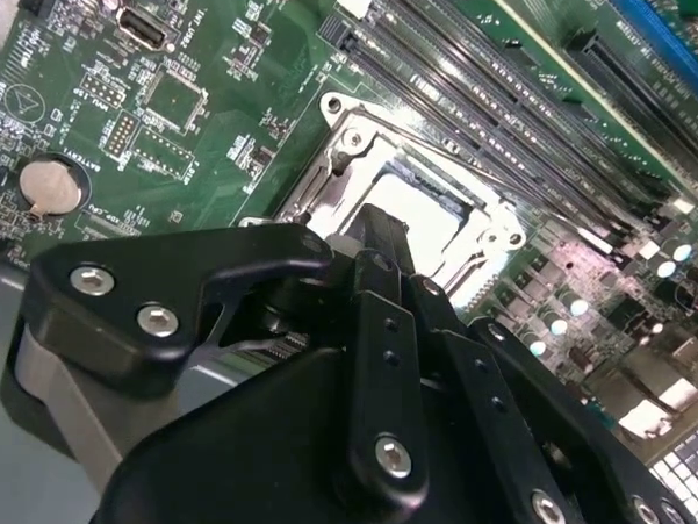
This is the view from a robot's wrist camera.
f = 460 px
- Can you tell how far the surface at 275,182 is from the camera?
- About 0.174 m from the camera.
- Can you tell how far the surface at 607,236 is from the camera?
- About 0.195 m from the camera.
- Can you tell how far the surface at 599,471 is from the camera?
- About 0.087 m from the camera.
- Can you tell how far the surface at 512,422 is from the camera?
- About 0.084 m from the camera.
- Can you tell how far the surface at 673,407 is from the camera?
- About 0.215 m from the camera.
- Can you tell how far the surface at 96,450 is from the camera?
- About 0.066 m from the camera.
